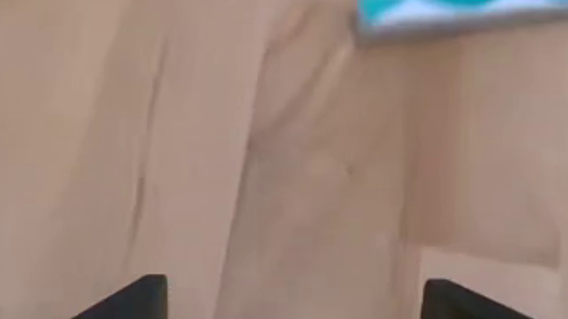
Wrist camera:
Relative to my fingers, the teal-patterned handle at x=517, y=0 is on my right.
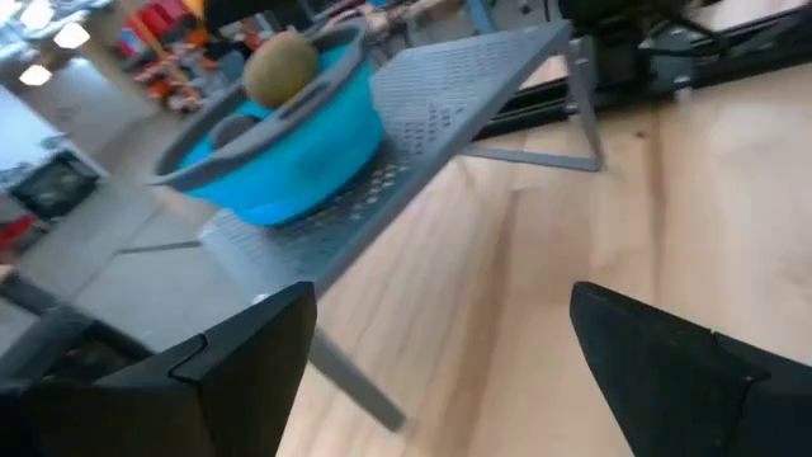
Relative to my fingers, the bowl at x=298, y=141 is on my left.
